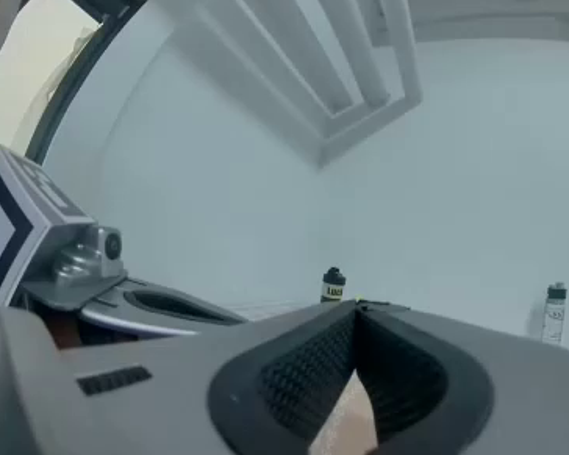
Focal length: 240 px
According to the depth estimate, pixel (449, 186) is 831 mm from the camera.
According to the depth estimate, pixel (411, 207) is 924 mm from the camera.
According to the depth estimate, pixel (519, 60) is 620 mm from the camera.
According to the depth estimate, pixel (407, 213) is 934 mm from the camera.
